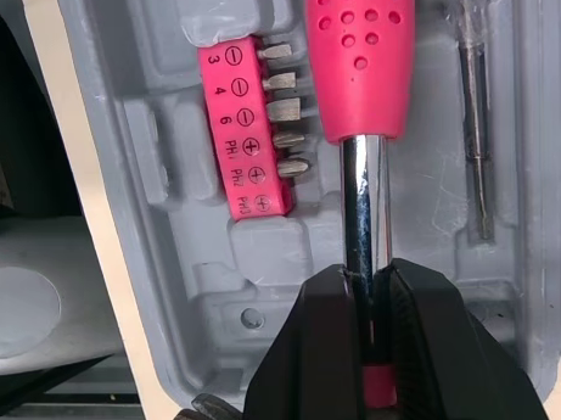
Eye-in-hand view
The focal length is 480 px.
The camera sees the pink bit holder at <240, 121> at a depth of 13 cm.
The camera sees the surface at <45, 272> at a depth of 28 cm.
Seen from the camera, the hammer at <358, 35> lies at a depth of 9 cm.
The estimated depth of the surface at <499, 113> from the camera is 12 cm.
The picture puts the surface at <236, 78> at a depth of 13 cm.
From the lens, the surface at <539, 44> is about 11 cm away.
